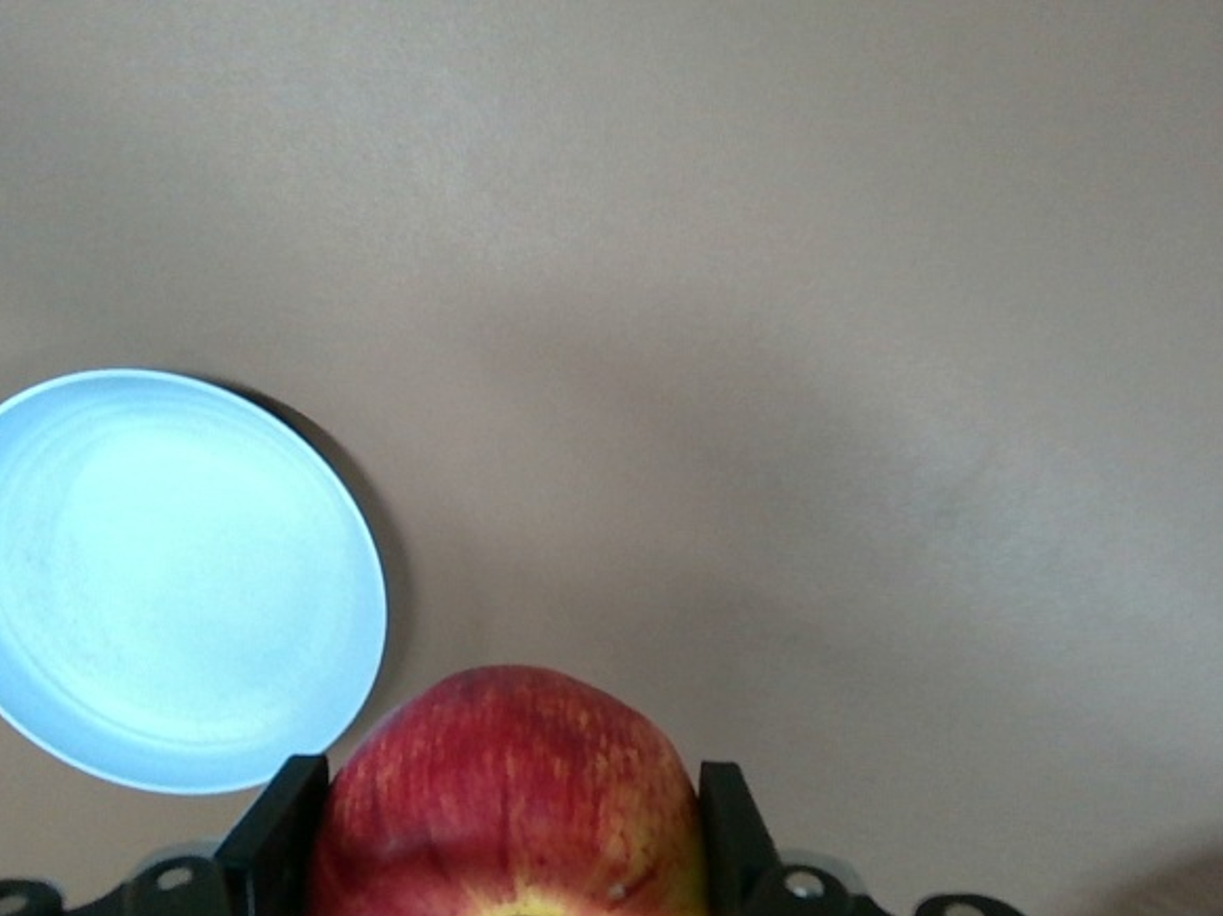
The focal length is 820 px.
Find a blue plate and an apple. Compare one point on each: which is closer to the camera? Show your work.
Blue plate: at (158, 580), depth ≈ 37.4 cm
Apple: at (508, 858), depth ≈ 11.7 cm
Depths: 11.7 < 37.4
Answer: apple
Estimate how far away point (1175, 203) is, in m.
0.329
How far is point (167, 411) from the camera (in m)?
0.347
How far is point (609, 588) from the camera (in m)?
0.381
